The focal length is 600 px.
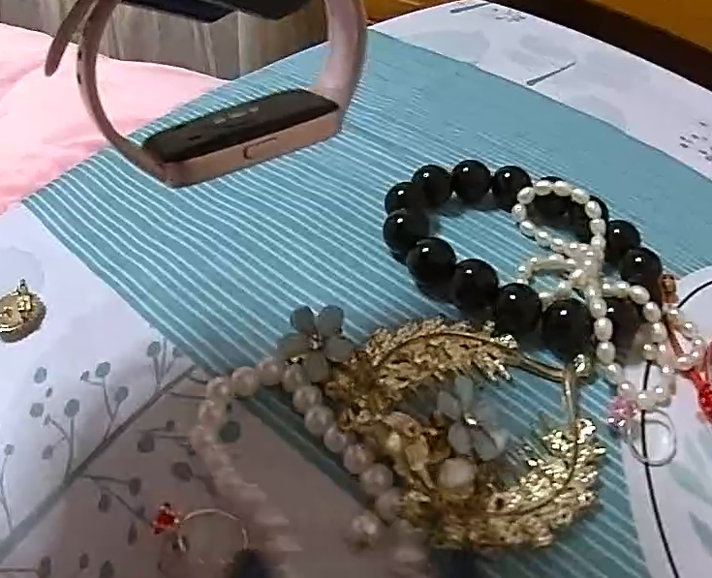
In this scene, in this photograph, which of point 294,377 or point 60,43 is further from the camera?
point 294,377

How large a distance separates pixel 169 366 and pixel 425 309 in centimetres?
7.7

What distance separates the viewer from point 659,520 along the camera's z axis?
0.128 m

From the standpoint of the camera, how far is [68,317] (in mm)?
178

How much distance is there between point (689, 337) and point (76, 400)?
190mm

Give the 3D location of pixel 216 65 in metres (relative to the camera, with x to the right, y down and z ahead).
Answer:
(-0.316, -0.534, 1.294)

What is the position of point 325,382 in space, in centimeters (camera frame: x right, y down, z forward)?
(-0.8, 2.4, 15.0)

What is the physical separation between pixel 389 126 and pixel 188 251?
112 mm

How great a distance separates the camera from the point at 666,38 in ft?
2.496

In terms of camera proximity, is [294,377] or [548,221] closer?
[294,377]

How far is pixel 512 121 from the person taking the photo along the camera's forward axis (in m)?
0.268

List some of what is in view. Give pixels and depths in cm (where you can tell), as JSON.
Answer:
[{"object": "black bead bracelet", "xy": [507, 259]}, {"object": "pearl strand", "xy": [584, 269]}, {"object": "small ring", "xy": [197, 535]}, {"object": "pearl bracelet", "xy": [313, 521]}, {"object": "gold leaf brooch", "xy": [468, 453], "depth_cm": 13.5}, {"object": "watch", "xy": [245, 134], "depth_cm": 12.2}]

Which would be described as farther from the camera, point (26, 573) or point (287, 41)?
point (287, 41)

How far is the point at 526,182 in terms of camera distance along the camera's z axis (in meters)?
0.209

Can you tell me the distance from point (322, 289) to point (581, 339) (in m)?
0.079

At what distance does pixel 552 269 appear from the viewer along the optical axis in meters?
0.189

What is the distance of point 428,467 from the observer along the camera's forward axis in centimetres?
13.1

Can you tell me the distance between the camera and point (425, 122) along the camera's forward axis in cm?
26.2
